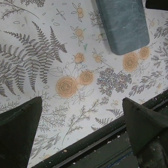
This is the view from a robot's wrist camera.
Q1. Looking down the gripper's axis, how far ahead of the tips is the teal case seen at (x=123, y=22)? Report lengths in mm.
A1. 148 millimetres

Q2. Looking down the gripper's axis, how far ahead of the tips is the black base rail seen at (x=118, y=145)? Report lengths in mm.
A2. 19 millimetres

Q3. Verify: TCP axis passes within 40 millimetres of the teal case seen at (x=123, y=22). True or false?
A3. false

